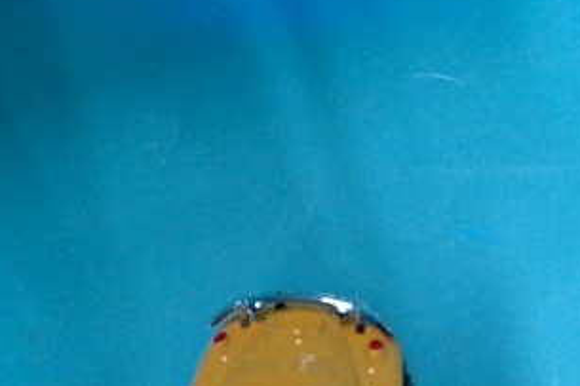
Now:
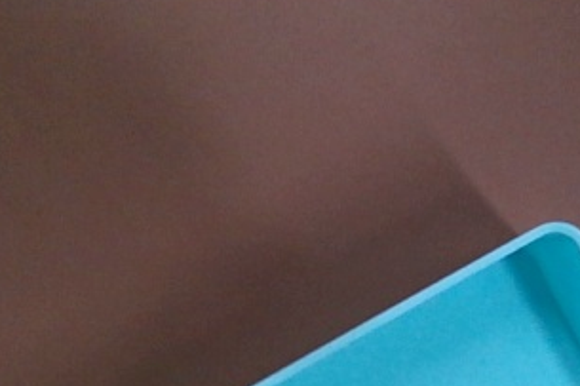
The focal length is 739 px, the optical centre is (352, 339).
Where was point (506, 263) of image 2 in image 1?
out of view
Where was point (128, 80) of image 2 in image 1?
out of view
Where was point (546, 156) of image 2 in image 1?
out of view
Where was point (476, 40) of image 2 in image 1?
out of view
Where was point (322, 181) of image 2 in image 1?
out of view
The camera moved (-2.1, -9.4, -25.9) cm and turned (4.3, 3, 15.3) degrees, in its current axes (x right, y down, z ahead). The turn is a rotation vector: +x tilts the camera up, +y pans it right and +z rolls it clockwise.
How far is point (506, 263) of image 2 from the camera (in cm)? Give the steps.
In image 1: out of view, so can't triangulate
Estimated depth ≈ 39.4 cm
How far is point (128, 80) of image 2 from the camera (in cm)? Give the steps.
In image 1: out of view, so can't triangulate
Estimated depth ≈ 40.0 cm
